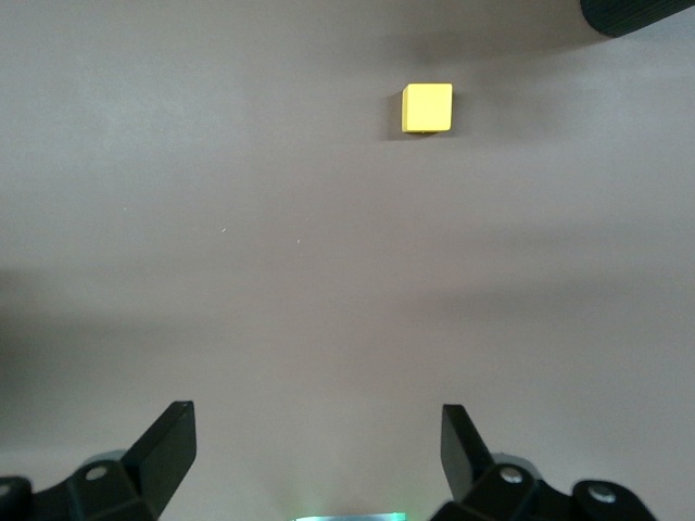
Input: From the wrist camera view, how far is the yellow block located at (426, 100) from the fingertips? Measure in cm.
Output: 40.0 centimetres
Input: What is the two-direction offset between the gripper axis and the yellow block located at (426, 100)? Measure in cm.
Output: right 9.9 centimetres, up 20.4 centimetres
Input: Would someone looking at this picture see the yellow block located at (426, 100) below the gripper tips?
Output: no
